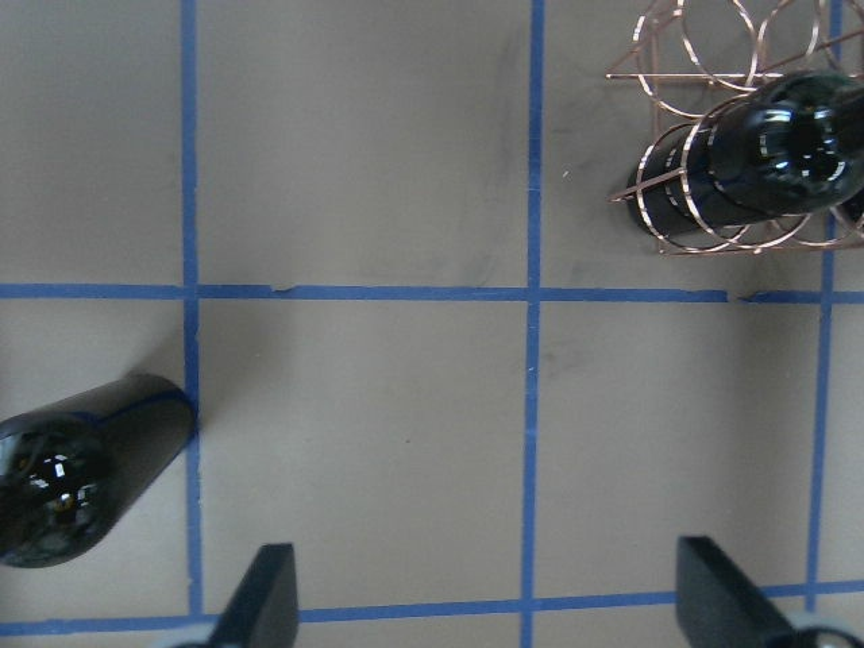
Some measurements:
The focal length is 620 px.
The separation between the fingertips and the bottle @ column 78, row 455 measures twenty-one centimetres.
